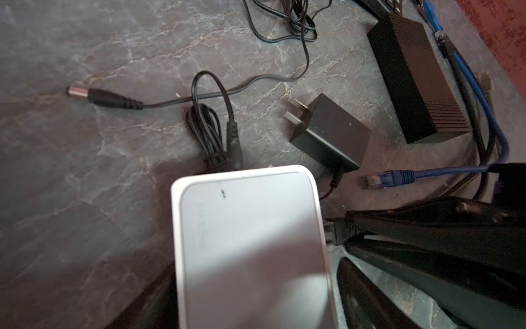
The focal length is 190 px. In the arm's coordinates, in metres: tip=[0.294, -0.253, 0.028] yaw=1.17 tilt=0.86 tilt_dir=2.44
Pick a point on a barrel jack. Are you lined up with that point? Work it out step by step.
Barrel jack: at (94, 97)
Where the gripper would land if lowered vertically: (247, 264)
Offset right in the picture ≈ -0.093 m
Offset up in the picture ≈ 0.083 m
Picture right, in the arm's axes = (cos(yaw), sin(yaw)) = (cos(1.17), sin(1.17)) = (0.390, 0.921)
Picture up, in the arm's axes = (-sin(yaw), cos(yaw)) = (-0.921, 0.390)
Move = offset right × picture right + offset up × picture up = -0.093 × (0.390, 0.921) + 0.083 × (-0.921, 0.390) = (-0.113, -0.053) m
Target = tip + move = (0.294, -0.253) + (-0.113, -0.053) = (0.181, -0.306) m
Distance to move = √((-0.113)² + (-0.053)²) = 0.125 m
Lined up (within 0.02 m)? 0.125 ≥ 0.02, so no
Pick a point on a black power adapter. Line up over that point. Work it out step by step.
Black power adapter: at (327, 134)
Where the gripper would land if lowered vertically: (247, 264)
Offset right in the picture ≈ 0.048 m
Offset up in the picture ≈ 0.077 m
Picture right, in the arm's axes = (cos(yaw), sin(yaw)) = (cos(1.17), sin(1.17)) = (0.390, 0.921)
Picture up, in the arm's axes = (-sin(yaw), cos(yaw)) = (-0.921, 0.390)
Move = offset right × picture right + offset up × picture up = 0.048 × (0.390, 0.921) + 0.077 × (-0.921, 0.390) = (-0.052, 0.074) m
Target = tip + move = (0.294, -0.253) + (-0.052, 0.074) = (0.242, -0.179) m
Distance to move = √((-0.052)² + 0.074²) = 0.090 m
Lined up before the move (within 0.02 m)? 0.090 ≥ 0.02, so no
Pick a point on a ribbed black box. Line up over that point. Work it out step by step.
Ribbed black box: at (412, 79)
Where the gripper would land if lowered vertically: (247, 264)
Offset right in the picture ≈ 0.164 m
Offset up in the picture ≈ 0.155 m
Picture right, in the arm's axes = (cos(yaw), sin(yaw)) = (cos(1.17), sin(1.17)) = (0.390, 0.921)
Picture up, in the arm's axes = (-sin(yaw), cos(yaw)) = (-0.921, 0.390)
Move = offset right × picture right + offset up × picture up = 0.164 × (0.390, 0.921) + 0.155 × (-0.921, 0.390) = (-0.079, 0.211) m
Target = tip + move = (0.294, -0.253) + (-0.079, 0.211) = (0.215, -0.042) m
Distance to move = √((-0.079)² + 0.211²) = 0.225 m
Lined up before the move (within 0.02 m)? 0.225 ≥ 0.02, so no
